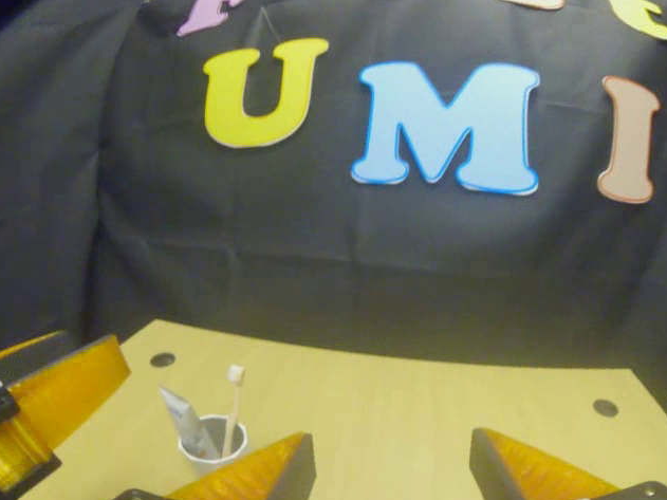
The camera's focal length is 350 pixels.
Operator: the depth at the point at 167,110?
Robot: 80.9 cm
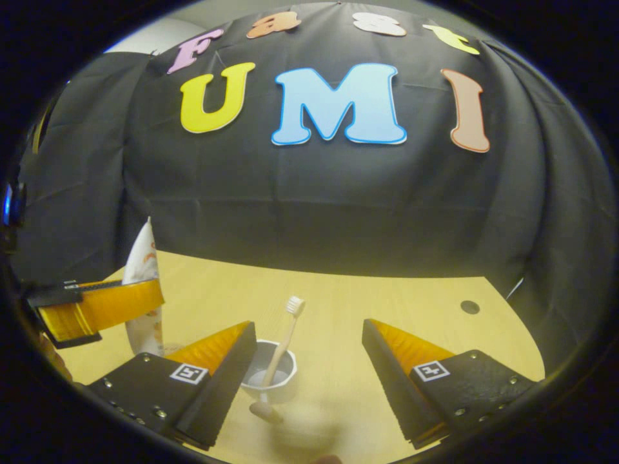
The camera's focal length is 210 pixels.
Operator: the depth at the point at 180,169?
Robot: 62.2 cm
